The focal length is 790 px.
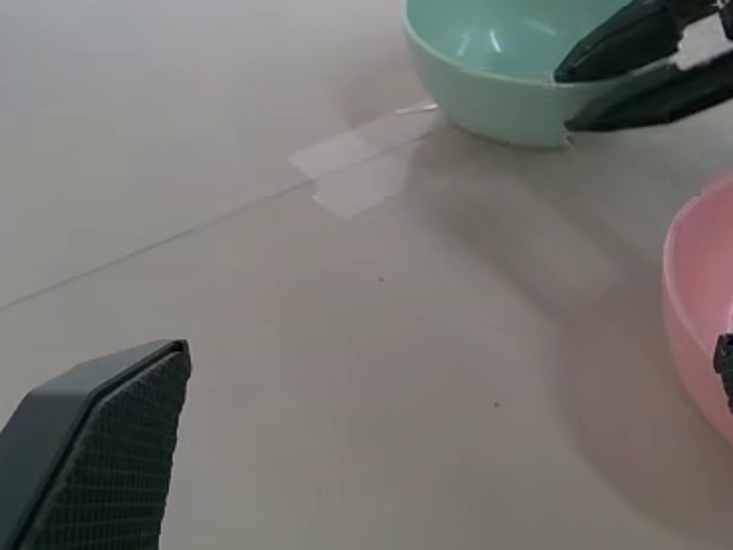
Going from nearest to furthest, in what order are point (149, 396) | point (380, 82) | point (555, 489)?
1. point (149, 396)
2. point (555, 489)
3. point (380, 82)

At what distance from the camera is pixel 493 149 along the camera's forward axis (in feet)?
1.26

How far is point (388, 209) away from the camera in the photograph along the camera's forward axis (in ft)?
1.17

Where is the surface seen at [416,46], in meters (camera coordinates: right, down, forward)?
(0.023, -0.104, 0.360)

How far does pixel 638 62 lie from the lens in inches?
13.19

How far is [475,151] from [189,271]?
0.15 m

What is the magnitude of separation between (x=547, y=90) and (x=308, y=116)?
0.444 ft

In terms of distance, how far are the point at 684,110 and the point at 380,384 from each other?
17.4 cm

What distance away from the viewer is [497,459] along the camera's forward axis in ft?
0.84

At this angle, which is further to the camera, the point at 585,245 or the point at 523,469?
the point at 585,245

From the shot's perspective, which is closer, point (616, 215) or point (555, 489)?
point (555, 489)

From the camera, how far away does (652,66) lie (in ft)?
1.11

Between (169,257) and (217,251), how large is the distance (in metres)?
0.02

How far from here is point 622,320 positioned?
0.976 feet

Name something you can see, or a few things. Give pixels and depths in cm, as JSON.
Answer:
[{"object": "green bowl", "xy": [513, 38], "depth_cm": 41.9}]

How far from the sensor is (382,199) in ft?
1.19

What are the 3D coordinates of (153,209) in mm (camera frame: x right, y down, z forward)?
(-99, -30, 369)

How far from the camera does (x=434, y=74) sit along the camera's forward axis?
0.36m
